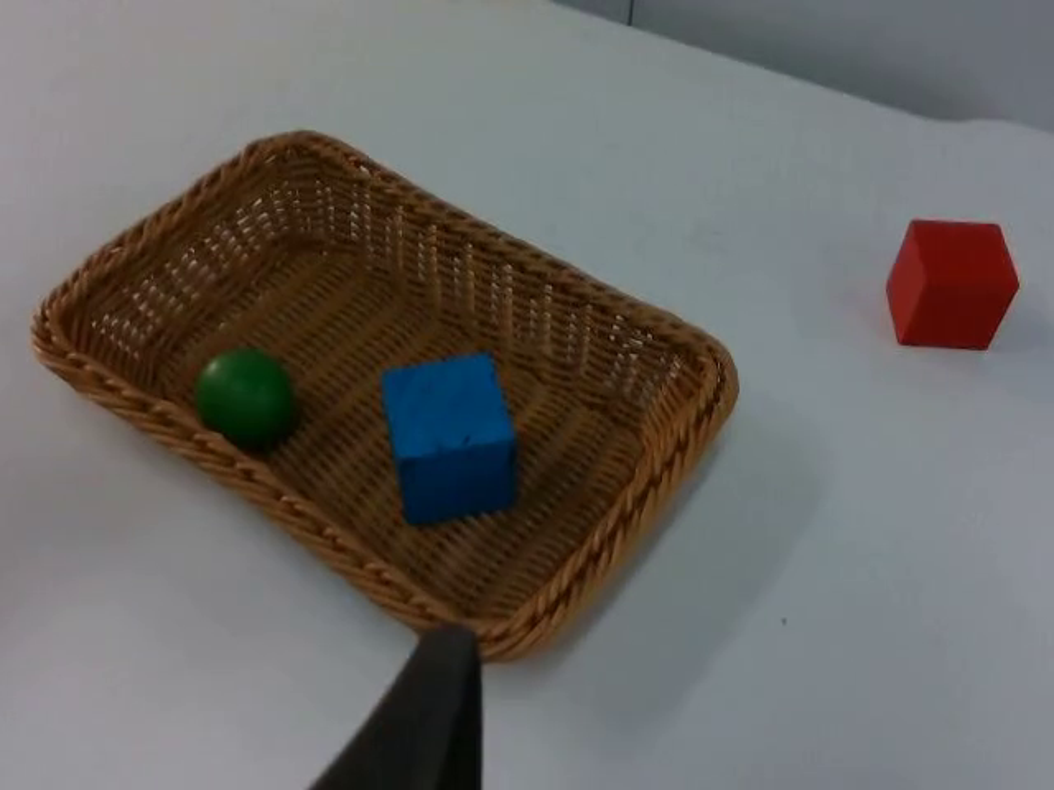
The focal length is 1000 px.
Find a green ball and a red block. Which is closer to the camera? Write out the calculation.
Green ball: at (242, 390), depth: about 45.2 cm
Red block: at (952, 278), depth: about 51.9 cm
Depths: 45.2 < 51.9
Answer: green ball
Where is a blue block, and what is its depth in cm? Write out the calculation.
Position in the image: (452, 435)
Edges: (438, 362), (467, 514)
Size in pixels = sqrt((467 - 438)^2 + (514 - 362)^2) = 155 px
Real size: about 6.9 cm
Distance = focal length * real size / size in pixels = 1000 * 6.9 / 155 = 44.5 cm
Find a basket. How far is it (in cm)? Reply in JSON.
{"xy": [302, 254], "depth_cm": 56.3}
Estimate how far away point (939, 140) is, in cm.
69.1
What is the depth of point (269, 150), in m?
0.535
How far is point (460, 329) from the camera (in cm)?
53.1
